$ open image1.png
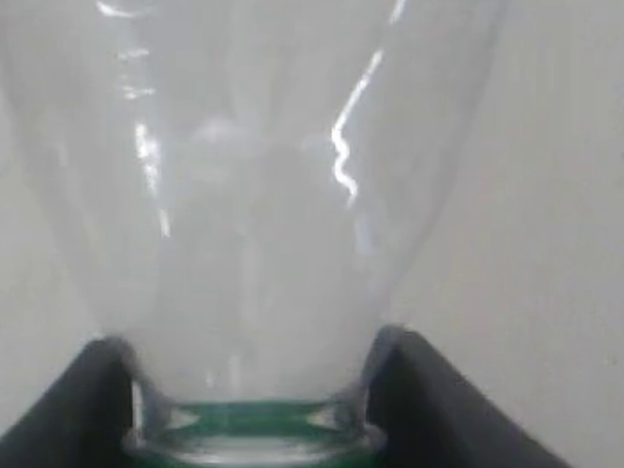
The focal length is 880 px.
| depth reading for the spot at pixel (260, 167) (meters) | 0.242 |
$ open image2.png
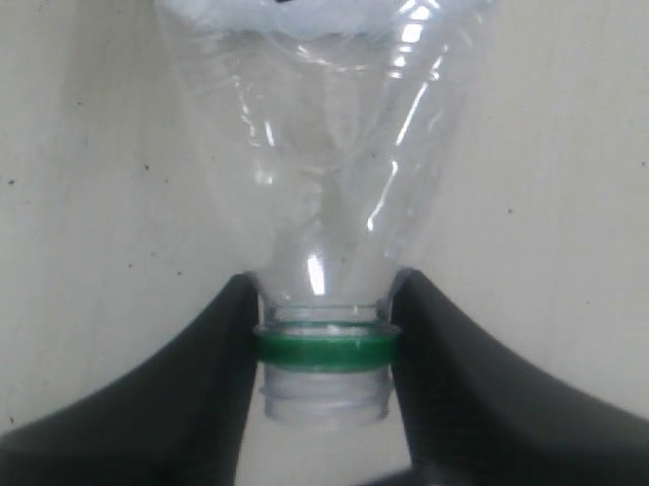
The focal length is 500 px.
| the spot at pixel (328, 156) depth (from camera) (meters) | 0.138 |
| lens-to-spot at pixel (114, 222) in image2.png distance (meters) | 0.149 |
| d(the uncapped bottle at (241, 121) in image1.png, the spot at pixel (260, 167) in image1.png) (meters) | 0.015 |
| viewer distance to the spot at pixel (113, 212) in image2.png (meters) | 0.149 |
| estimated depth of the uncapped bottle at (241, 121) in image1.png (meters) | 0.245 |
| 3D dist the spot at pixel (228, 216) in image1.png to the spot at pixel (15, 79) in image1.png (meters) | 0.075 |
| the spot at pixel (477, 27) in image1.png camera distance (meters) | 0.250 |
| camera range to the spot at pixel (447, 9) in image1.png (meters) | 0.252 |
